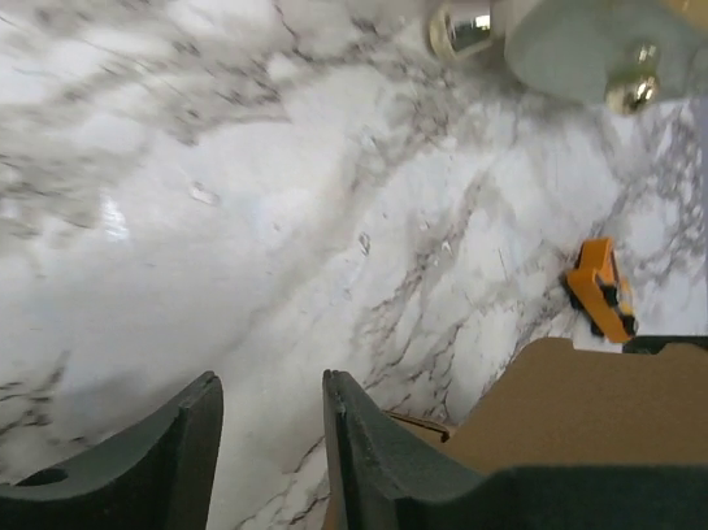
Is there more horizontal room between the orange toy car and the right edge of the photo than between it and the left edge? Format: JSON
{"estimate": "no"}

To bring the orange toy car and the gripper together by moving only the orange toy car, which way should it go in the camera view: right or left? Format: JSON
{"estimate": "left"}

